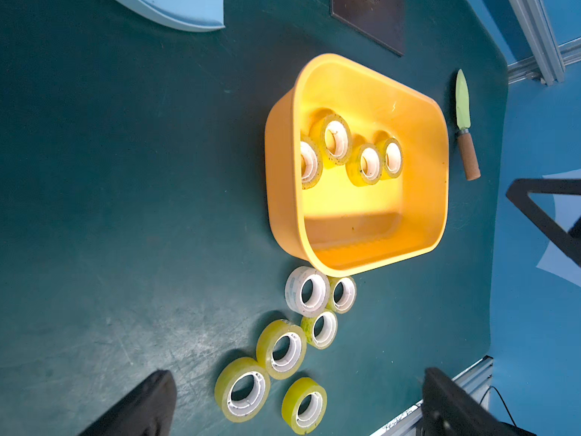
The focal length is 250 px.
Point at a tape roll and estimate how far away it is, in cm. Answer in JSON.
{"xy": [239, 410], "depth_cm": 21.3}
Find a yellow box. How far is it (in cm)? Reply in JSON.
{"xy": [352, 228], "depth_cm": 30.5}
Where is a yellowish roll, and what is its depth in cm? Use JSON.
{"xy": [321, 339], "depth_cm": 27.2}
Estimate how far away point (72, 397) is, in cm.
15.8
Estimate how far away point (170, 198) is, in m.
0.186
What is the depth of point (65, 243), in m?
0.153
